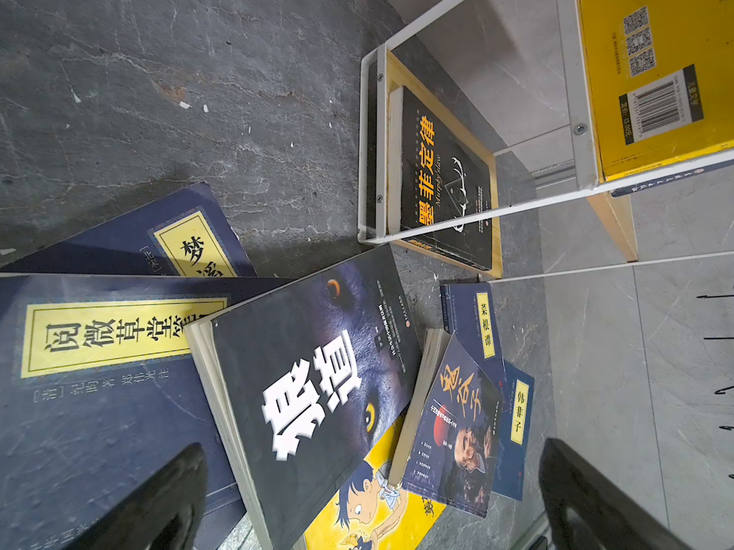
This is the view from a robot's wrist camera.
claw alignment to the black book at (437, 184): Right by 7.4 cm / up by 0.2 cm
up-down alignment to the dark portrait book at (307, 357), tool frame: Down by 6.7 cm
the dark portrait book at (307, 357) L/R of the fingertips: Left
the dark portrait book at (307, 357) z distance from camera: 23.5 cm
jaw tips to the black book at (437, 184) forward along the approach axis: 31.6 cm
